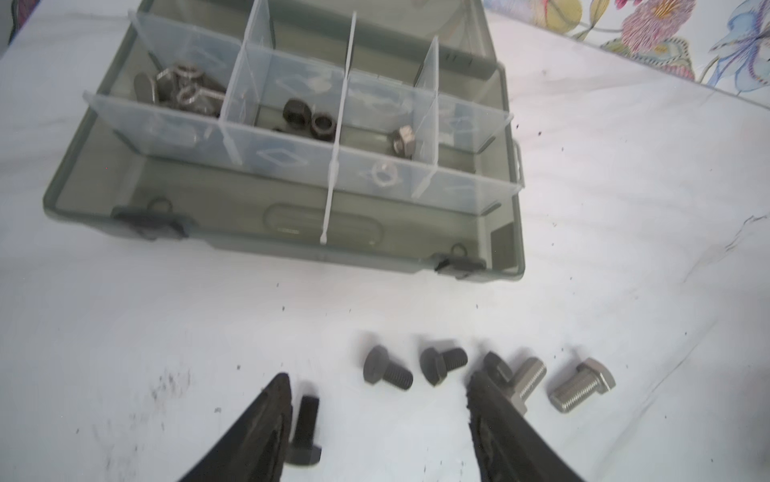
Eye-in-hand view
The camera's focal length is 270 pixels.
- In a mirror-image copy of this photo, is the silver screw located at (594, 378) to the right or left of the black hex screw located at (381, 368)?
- Left
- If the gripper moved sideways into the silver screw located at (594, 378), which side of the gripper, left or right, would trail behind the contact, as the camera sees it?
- Left
